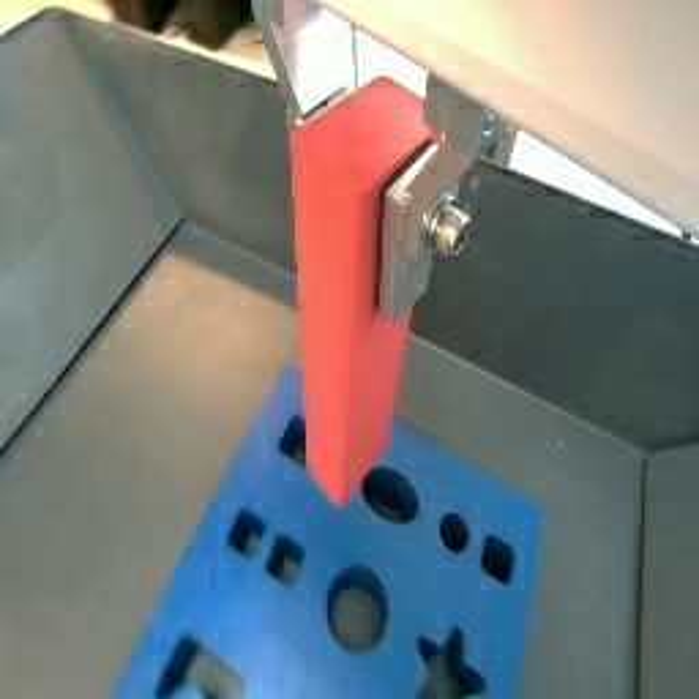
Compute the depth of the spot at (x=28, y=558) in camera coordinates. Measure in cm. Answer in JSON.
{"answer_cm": 34.1}

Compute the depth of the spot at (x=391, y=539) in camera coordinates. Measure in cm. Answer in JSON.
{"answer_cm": 30.8}

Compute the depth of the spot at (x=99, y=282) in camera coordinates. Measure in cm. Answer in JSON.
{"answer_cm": 44.6}

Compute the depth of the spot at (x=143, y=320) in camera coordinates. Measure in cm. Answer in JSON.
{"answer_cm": 45.0}

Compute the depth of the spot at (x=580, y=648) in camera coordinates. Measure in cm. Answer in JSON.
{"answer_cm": 32.3}

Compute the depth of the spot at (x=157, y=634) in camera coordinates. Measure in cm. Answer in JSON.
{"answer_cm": 27.6}

